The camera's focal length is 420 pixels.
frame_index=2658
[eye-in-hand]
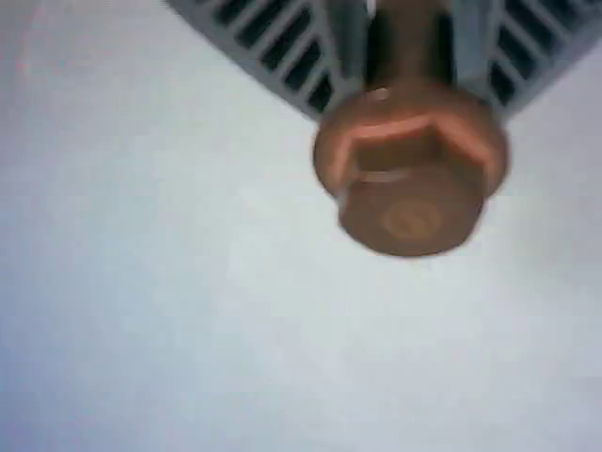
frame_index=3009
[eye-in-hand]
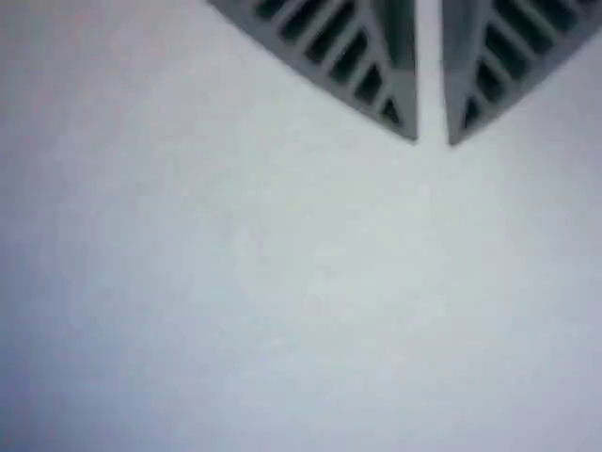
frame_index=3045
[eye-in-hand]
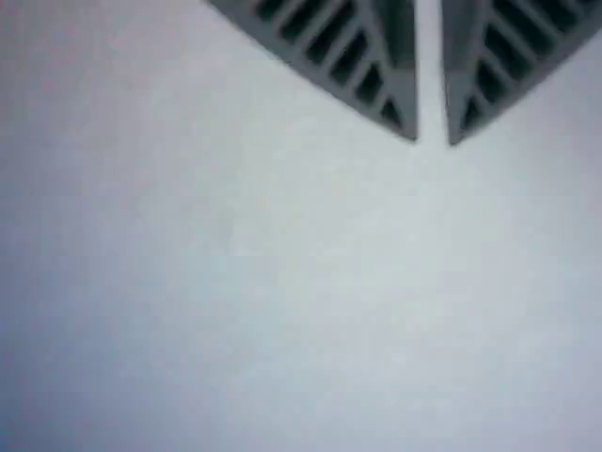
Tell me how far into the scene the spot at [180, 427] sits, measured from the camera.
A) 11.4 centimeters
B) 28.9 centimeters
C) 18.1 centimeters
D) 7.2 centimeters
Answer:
C) 18.1 centimeters
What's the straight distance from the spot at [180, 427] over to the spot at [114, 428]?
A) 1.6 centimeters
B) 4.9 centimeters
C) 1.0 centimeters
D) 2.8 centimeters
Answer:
D) 2.8 centimeters
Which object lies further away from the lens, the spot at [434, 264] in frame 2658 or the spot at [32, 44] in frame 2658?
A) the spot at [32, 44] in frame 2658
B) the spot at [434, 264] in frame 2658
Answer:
B) the spot at [434, 264] in frame 2658
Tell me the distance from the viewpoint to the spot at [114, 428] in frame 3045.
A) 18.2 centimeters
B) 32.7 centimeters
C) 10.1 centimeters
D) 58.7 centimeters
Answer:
A) 18.2 centimeters
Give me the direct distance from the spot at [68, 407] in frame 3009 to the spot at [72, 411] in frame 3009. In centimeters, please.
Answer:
0.3 centimeters
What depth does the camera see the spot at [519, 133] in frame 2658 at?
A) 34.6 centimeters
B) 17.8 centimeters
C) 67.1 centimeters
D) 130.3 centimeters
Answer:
B) 17.8 centimeters
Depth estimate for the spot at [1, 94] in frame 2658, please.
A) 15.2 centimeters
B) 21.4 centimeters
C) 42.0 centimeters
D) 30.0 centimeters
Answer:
A) 15.2 centimeters
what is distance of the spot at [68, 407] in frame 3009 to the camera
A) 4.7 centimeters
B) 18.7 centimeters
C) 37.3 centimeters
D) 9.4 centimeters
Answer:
B) 18.7 centimeters
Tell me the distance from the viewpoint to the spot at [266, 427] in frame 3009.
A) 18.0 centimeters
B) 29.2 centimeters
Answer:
A) 18.0 centimeters
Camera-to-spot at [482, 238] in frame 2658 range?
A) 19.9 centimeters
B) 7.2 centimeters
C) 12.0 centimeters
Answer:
A) 19.9 centimeters
